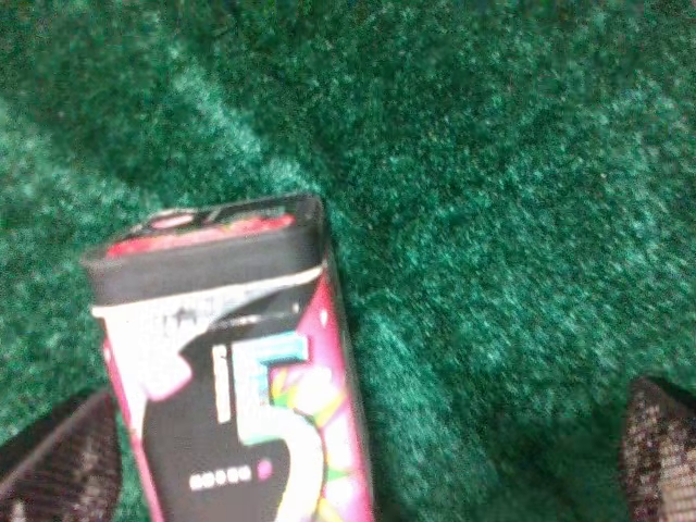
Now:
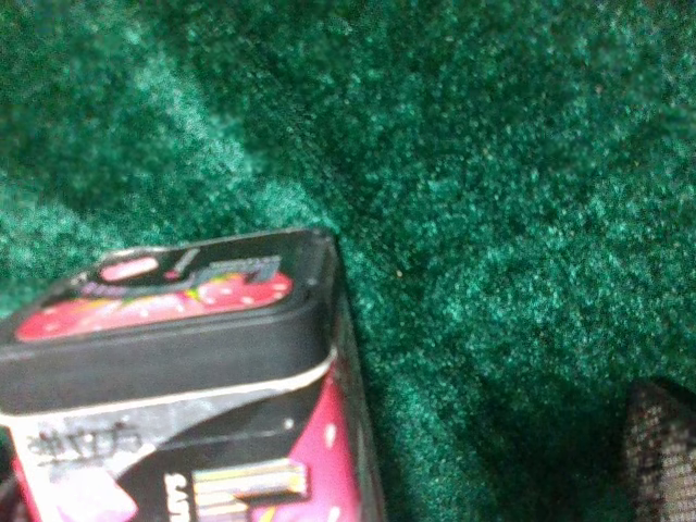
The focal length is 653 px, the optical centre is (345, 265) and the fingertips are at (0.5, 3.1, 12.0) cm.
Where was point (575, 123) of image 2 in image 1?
[493, 113]
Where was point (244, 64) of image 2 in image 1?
[254, 72]
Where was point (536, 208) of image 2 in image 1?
[469, 176]
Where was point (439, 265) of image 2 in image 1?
[400, 221]
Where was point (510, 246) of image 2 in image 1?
[451, 205]
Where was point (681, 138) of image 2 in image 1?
[570, 122]
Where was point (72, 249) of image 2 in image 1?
[123, 213]
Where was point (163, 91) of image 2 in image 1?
[195, 92]
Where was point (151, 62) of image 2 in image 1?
[187, 70]
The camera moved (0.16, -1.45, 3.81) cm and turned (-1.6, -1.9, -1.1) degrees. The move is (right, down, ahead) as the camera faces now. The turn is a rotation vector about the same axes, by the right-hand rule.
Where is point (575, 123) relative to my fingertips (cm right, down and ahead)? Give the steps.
Match in image 1: (493, 113)
Lens distortion: small
Without the rotation = (493, 113) rotated by (1.6, 1.9, 1.1) degrees = (520, 95)
Shift in x = 520 − 575 = -55 px
Pixels from centre = 520 − 345 = 175 px
Depth = (focal length × move right − pixels from centre × move ahead) ÷ shift = (653 × 0.16 − 175 × 3.81) ÷ (-55) = (104.48 − 666.75) ÷ (-55) = -562.27 ÷ (-55) = 10.2 cm
Right of the camera = (x − centre x) × depth ÷ focal length = (575 − 345) × 10.2 ÷ 653 = 3.6 cm
Down from the camera = (y − centre y) × depth ÷ focal length = (123 − 265) × 10.2 ÷ 653 = -2.2 cm
From the fingertips = (right, down, depth) − fingertips = (3.6, -2.2, 10.2) − (0.5, 3.1, 12.0) = (3.1, -5.3, -1.8) cm
If I closed now, would that point be between the fingertips? no
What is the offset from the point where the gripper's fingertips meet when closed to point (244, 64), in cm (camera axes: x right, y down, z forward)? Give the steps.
Match in image 1: (254, 72)
Lens distortion: small
Without the rotation = (254, 72) rotated by (1.6, 1.9, 1.1) degrees = (279, 51)
Shift in x = 279 − 244 = 35 px
Pixels from centre = 279 − 345 = -66 px
Depth = (focal length × move right − pixels from centre × move ahead) ÷ shift = (653 × 0.16 − (-66) × 3.81) ÷ 35 = (104.48 − (-251.46)) ÷ 35 = 355.94 ÷ 35 = 10.2 cm
Right of the camera = (x − centre x) × depth ÷ focal length = (244 − 345) × 10.2 ÷ 653 = -1.6 cm
Down from the camera = (y − centre y) × depth ÷ focal length = (64 − 265) × 10.2 ÷ 653 = -3.1 cm
From the fingertips = (right, down, depth) − fingertips = (-1.6, -3.1, 10.2) − (0.5, 3.1, 12.0) = (-2.1, -6.2, -1.8) cm
If I closed now, would that point be between the fingertips? no
